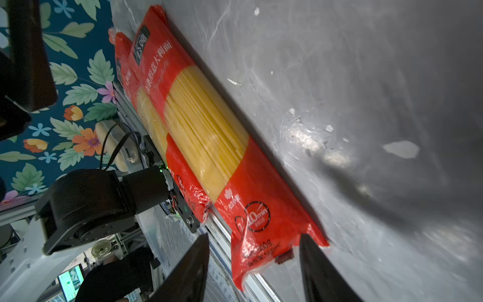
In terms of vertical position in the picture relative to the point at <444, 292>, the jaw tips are further up.
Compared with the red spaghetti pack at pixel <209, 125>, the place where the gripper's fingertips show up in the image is lower.
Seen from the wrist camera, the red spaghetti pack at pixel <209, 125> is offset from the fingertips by 36mm to the left.
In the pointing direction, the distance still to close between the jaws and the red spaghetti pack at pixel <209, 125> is 78mm.
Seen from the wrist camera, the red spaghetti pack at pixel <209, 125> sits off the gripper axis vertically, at 36mm up.
